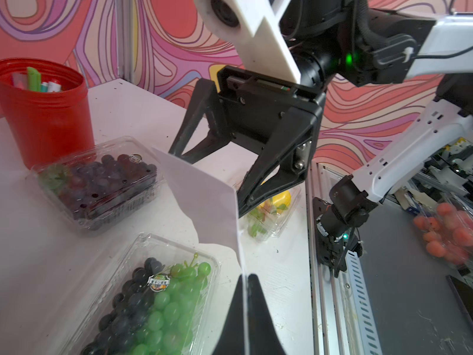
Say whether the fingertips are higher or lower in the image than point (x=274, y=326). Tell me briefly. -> In the image, the fingertips appear higher than point (x=274, y=326).
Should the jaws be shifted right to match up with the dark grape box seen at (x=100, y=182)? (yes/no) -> no
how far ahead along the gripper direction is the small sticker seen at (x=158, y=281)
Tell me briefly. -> Around 108 mm to go.
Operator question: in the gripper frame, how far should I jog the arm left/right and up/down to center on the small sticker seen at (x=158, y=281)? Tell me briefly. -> Move the gripper 115 mm left and 145 mm down.
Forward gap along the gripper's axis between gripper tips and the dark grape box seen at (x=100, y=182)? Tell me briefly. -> 208 mm ahead.
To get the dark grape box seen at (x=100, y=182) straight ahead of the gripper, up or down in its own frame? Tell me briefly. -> It's down in the gripper's frame.
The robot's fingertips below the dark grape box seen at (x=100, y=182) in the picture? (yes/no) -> Yes.
